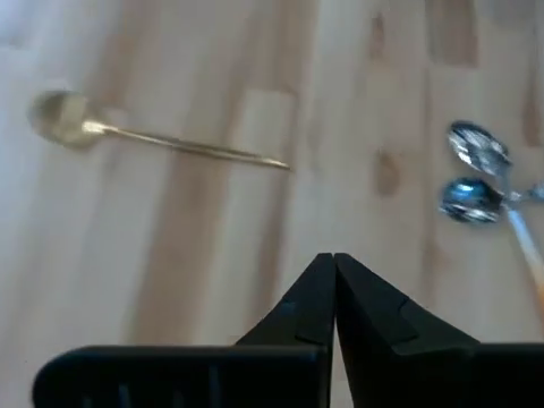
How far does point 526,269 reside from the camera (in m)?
0.22

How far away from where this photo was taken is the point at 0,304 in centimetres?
23.9

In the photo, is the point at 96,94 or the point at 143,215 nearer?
the point at 143,215

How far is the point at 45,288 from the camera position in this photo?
240mm

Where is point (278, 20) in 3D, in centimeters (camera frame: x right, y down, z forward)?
(0.6, -14.9, 29.9)

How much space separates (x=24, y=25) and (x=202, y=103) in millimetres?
166

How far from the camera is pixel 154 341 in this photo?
226 mm

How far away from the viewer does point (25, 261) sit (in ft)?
0.81

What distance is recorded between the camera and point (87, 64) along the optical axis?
0.29 meters

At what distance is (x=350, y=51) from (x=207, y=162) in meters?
0.14

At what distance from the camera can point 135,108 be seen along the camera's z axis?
280 millimetres

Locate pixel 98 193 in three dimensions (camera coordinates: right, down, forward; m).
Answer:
(-0.118, -0.007, 0.259)

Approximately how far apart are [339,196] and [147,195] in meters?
0.13

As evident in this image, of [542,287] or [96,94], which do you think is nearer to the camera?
[542,287]

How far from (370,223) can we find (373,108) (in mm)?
90

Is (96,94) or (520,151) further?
(96,94)

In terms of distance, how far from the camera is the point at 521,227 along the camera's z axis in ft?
0.76

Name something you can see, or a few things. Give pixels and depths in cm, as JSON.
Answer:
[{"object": "gold spoon", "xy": [152, 135], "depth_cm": 27.2}, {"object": "orange-handled spoon", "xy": [540, 272], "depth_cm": 22.2}]
